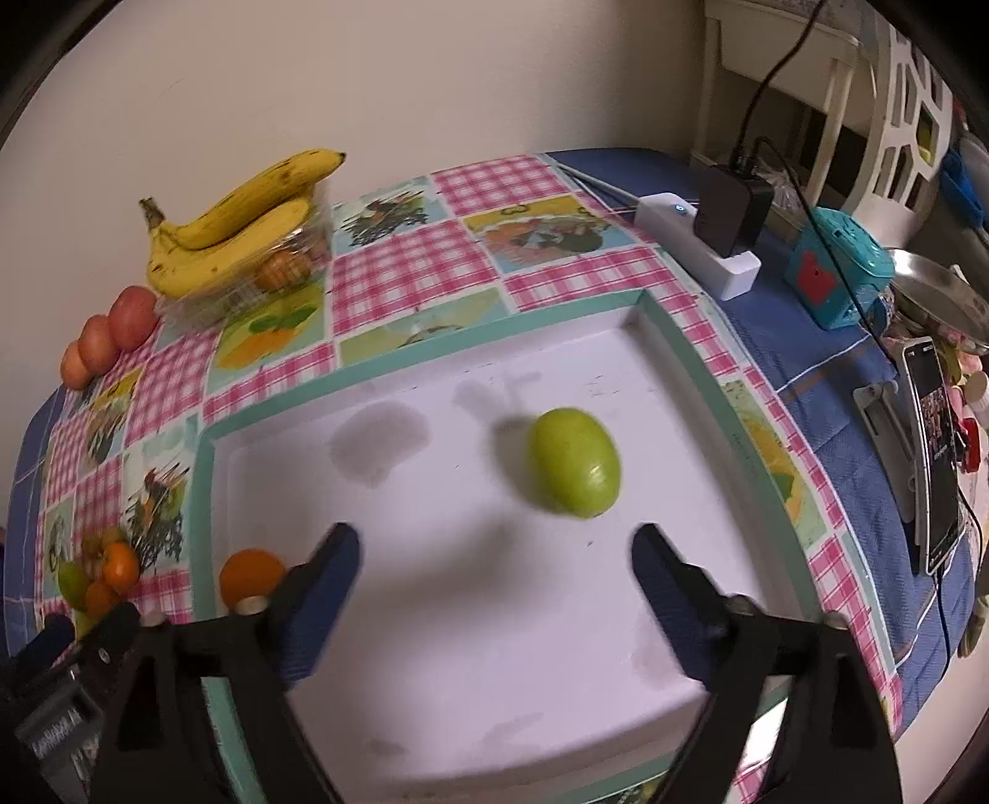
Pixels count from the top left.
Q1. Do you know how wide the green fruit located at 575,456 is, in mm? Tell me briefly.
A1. Looks like 35 mm.

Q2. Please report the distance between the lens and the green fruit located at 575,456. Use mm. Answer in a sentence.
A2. The camera is 152 mm from the green fruit located at 575,456.

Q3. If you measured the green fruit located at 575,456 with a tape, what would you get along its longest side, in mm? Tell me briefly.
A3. 50 mm end to end.

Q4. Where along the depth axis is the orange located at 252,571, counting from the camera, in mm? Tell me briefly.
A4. Depth: 146 mm.

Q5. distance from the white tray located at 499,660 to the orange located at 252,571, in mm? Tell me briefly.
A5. Around 123 mm.

